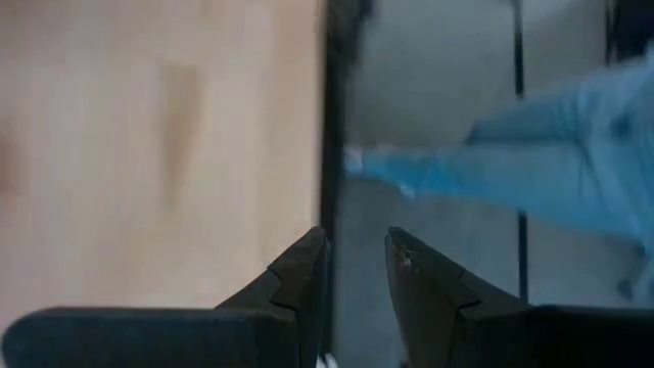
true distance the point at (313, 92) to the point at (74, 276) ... 24.0cm
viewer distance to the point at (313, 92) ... 31.8cm
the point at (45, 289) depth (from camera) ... 21.9cm
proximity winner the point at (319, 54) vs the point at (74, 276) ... The point at (74, 276)
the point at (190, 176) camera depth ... 26.4cm
